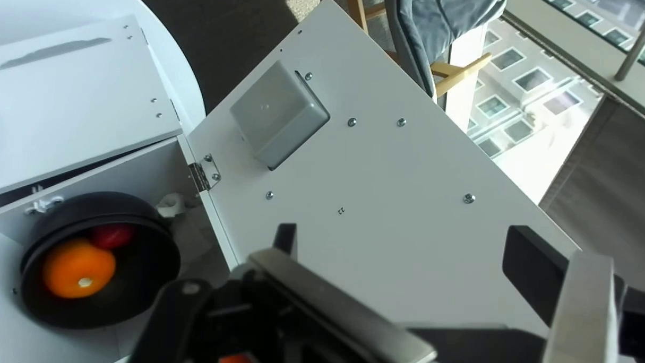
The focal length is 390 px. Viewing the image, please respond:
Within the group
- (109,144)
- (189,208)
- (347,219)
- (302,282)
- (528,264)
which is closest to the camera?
(302,282)

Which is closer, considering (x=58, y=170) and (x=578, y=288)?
(x=578, y=288)

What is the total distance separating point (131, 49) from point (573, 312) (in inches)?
28.17

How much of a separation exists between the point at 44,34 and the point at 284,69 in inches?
20.03

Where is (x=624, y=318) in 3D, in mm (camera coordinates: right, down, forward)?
(70, 32, 89)

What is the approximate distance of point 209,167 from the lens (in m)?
0.52

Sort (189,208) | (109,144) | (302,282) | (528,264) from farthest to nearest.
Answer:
1. (189,208)
2. (109,144)
3. (528,264)
4. (302,282)

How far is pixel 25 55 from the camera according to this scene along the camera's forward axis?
2.136 feet

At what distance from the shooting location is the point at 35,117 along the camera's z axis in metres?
0.56

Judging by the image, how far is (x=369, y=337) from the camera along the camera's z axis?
8.0 cm

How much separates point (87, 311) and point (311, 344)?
532 millimetres

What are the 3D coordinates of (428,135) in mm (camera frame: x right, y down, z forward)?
(102, -45, 374)

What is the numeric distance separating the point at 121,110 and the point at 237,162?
8.22 inches

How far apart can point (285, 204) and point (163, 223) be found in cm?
18.2

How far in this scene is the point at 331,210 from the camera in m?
0.40

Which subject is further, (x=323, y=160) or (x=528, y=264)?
(x=323, y=160)

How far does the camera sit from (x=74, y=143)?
0.53m

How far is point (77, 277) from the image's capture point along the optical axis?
0.48m

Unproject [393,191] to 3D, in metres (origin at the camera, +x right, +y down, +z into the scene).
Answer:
(0.068, 0.010, 0.373)

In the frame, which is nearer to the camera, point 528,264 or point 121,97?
point 528,264

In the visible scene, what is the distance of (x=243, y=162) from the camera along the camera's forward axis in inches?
19.30

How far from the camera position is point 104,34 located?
670 mm

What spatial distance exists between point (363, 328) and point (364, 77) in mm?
385
